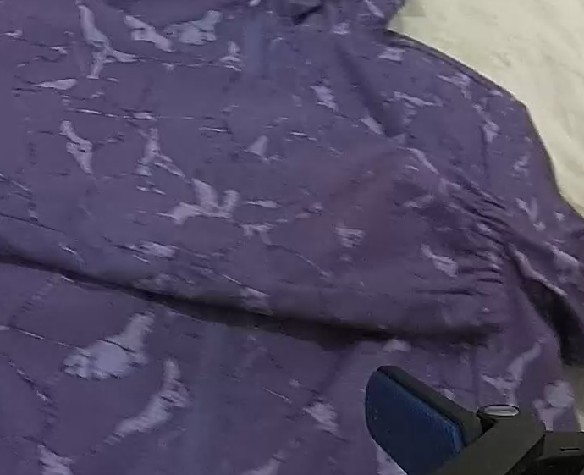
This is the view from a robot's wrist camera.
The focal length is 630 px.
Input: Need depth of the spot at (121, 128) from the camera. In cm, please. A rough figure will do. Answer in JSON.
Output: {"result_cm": 28}
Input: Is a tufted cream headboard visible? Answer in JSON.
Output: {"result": false}
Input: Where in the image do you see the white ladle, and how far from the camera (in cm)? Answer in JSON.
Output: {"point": null, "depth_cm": null}
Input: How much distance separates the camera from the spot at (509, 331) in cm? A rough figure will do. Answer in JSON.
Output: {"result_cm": 32}
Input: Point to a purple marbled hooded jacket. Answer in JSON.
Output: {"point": [88, 135]}
